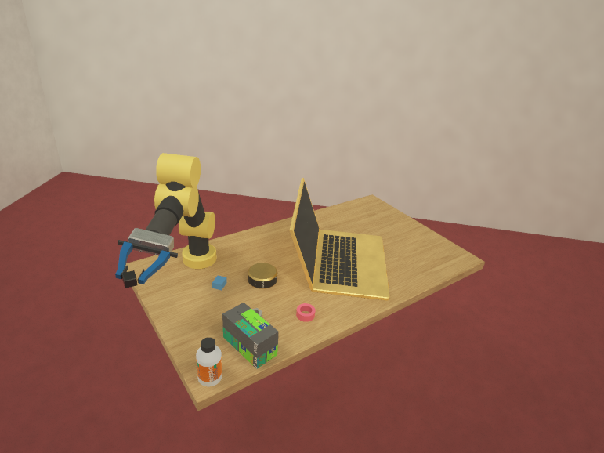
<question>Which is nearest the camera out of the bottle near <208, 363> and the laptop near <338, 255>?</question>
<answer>the bottle</answer>
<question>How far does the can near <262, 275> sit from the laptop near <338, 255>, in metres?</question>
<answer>about 0.27 m</answer>
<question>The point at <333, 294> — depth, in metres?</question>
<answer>about 1.19 m</answer>
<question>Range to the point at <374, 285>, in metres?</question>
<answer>about 1.22 m</answer>
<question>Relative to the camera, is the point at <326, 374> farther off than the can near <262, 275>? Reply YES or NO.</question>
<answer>YES</answer>
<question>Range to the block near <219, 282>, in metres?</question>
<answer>about 1.17 m</answer>
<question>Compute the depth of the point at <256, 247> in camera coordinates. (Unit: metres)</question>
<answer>about 1.36 m</answer>
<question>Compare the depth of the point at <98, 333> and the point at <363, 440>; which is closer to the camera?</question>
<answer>the point at <363, 440></answer>
